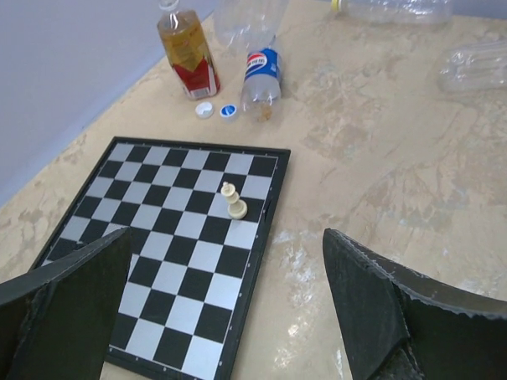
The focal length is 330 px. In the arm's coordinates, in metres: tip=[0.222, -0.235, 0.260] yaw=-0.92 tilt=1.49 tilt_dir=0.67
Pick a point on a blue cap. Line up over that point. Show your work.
Blue cap: at (228, 110)
Going straight down, the gripper lands at: (293, 343)
Offset right in the image ≈ -0.073 m
Offset up in the image ≈ 0.360 m
Image right, in the arm's axes = (cos(yaw), sin(yaw)) = (cos(-0.92), sin(-0.92)) = (0.606, -0.796)
Image up, in the arm's axes = (-sin(yaw), cos(yaw)) = (0.796, 0.606)
Move = offset right × image right + offset up × image up = -0.073 × (0.606, -0.796) + 0.360 × (0.796, 0.606) = (0.242, 0.276) m
New position = tip + move = (0.222, -0.235) + (0.242, 0.276) = (0.464, 0.041) m
Distance to move = √(0.242² + 0.276²) = 0.367 m
Lined up before moving (within 0.02 m)? 0.367 ≥ 0.02, so no
